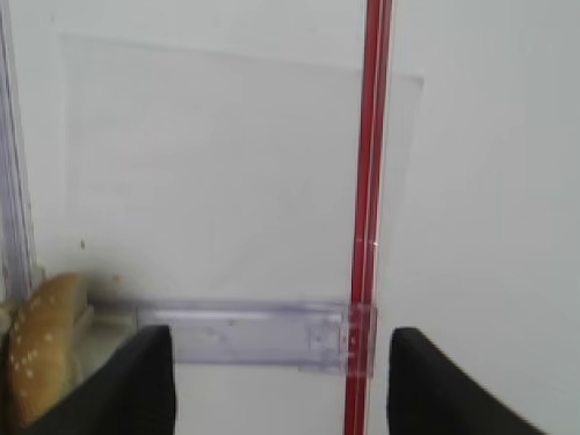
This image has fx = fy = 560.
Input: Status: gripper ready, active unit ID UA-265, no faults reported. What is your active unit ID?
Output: UA-265
Input: Looking at this photo, what's the depth of pixel (534,193)?
Output: 0.261 m
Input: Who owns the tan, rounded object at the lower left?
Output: I can't tell from the photo
Input: What's the distance to the red strip seen at (363,246) from the camera position?
Output: 0.268 m
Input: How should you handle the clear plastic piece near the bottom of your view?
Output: Gently, without squeezing hard
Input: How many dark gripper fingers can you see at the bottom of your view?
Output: Two
